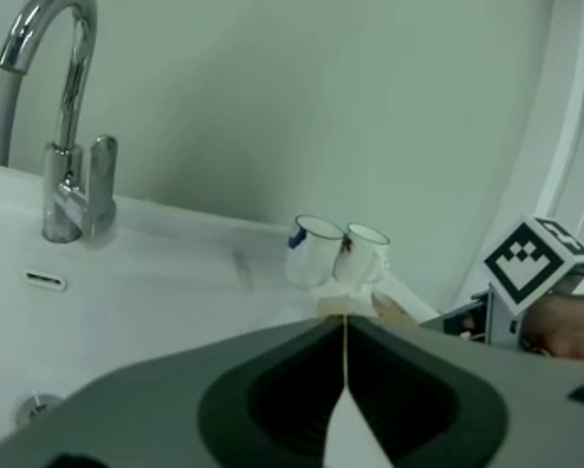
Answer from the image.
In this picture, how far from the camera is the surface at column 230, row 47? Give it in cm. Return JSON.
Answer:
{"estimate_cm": 39.6}
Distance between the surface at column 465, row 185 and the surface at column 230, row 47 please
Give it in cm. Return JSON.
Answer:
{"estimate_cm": 83.9}
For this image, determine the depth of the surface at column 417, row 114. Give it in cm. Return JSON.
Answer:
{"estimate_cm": 57.0}
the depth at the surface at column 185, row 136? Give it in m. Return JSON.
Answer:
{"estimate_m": 0.446}
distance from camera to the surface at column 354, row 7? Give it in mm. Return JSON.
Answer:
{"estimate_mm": 406}
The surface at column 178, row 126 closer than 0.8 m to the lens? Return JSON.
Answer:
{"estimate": true}
